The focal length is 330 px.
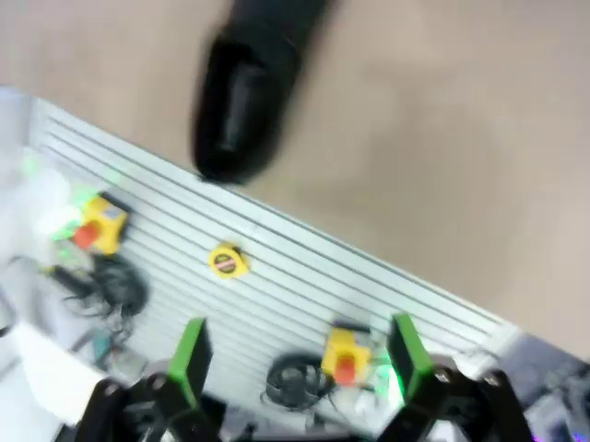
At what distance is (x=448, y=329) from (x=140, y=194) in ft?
1.96

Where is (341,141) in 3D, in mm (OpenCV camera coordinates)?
(43, -80, 306)

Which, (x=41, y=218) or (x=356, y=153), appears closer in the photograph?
(x=356, y=153)

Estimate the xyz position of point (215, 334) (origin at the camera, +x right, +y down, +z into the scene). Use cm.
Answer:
(-16.6, 22.4, 65.7)

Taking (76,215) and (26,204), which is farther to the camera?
(76,215)

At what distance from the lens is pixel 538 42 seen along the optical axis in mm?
221

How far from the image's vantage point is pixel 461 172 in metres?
0.30

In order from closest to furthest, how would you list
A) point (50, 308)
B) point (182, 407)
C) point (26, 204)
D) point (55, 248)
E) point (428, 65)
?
point (182, 407) → point (428, 65) → point (26, 204) → point (55, 248) → point (50, 308)

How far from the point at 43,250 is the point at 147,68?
16.77 inches

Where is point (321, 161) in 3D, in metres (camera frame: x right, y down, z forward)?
(0.025, -0.063, 0.319)

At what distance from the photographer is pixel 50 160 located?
54.2 centimetres

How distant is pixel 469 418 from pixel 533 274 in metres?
0.33

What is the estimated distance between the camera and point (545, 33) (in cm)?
21.5

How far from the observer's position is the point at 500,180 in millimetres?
291

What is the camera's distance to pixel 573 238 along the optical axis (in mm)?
297

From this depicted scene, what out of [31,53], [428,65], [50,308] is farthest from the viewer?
[50,308]

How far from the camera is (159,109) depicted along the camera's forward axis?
12.64 inches

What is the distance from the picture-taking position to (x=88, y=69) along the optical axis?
0.31 m

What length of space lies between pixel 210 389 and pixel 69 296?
1.372ft

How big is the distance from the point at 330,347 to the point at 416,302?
0.537 feet

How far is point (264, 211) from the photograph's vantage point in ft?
1.68

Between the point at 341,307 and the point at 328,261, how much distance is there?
0.09m

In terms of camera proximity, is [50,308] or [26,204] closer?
[26,204]
